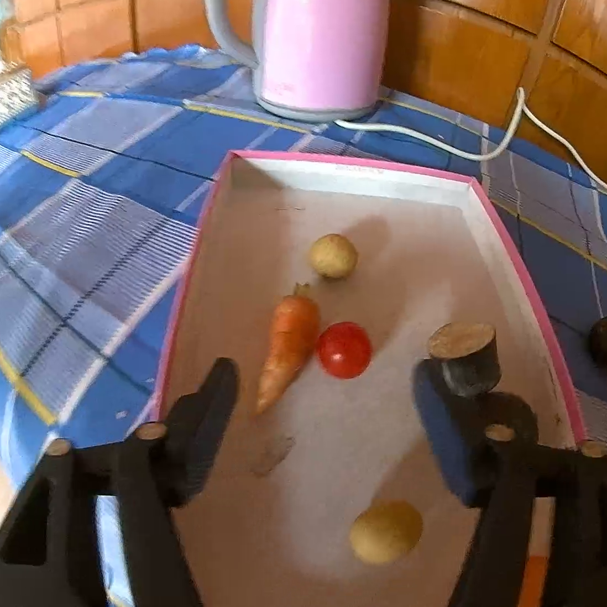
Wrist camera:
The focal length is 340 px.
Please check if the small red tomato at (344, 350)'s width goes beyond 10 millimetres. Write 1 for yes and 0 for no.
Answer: 1
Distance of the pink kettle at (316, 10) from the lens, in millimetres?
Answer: 246 millimetres or so.
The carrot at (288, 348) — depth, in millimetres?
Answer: 148 millimetres from the camera.
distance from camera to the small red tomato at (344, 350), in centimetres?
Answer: I'd say 14 centimetres.
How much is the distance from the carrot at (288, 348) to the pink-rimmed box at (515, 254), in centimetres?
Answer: Straight line: 15 centimetres.
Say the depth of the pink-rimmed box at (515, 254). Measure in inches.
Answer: Depth: 8 inches.
